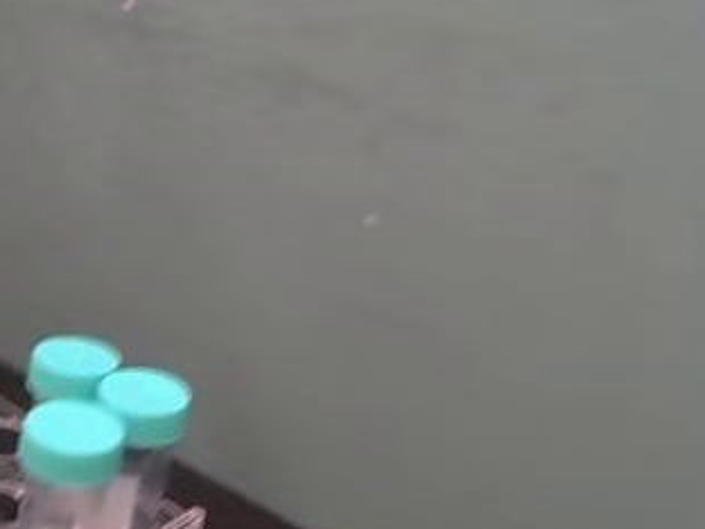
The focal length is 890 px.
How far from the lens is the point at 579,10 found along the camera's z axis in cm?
69.3

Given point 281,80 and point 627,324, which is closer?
point 627,324

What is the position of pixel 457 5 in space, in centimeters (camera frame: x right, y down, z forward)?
(8.1, -20.6, 73.6)

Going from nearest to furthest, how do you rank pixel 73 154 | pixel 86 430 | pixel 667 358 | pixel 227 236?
pixel 86 430 → pixel 667 358 → pixel 227 236 → pixel 73 154

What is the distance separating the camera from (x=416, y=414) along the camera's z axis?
83.3 centimetres

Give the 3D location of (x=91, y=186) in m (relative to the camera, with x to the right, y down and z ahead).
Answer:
(-0.290, -0.087, 0.967)

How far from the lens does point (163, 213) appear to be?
0.93 meters

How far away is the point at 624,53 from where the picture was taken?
684 millimetres

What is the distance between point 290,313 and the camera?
876mm

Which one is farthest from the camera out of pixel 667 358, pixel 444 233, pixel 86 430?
pixel 444 233

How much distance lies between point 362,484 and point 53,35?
0.58 meters

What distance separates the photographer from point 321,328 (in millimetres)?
863

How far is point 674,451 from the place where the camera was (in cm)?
72.7

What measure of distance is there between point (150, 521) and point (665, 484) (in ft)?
1.74

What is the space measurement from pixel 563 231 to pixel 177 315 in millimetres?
422

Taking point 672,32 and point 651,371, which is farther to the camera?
point 651,371

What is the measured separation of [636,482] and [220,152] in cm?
47.9

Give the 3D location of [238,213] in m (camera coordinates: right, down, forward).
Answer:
(-0.115, -0.050, 0.881)

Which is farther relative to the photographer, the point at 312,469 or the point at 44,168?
the point at 44,168

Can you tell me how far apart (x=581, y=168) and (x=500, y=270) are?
106 mm

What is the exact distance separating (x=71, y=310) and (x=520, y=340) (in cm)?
54.1

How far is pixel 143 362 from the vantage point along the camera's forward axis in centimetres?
98.9

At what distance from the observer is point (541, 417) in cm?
77.5
